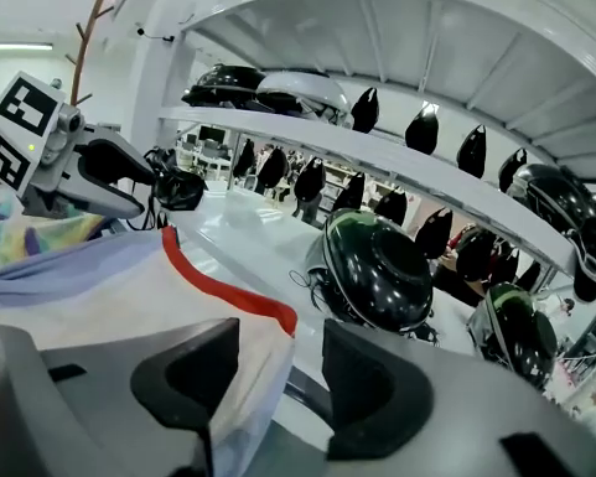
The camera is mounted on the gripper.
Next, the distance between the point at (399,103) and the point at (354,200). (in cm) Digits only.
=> 58.6
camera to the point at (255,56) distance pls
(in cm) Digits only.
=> 80.7
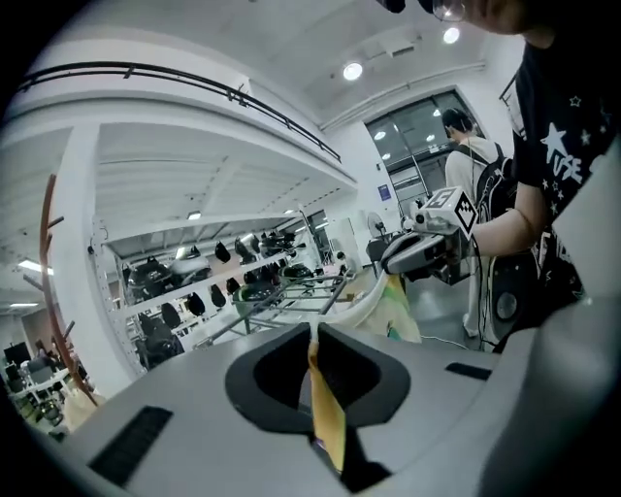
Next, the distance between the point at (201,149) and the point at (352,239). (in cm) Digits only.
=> 418.6
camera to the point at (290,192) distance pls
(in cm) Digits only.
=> 373.4
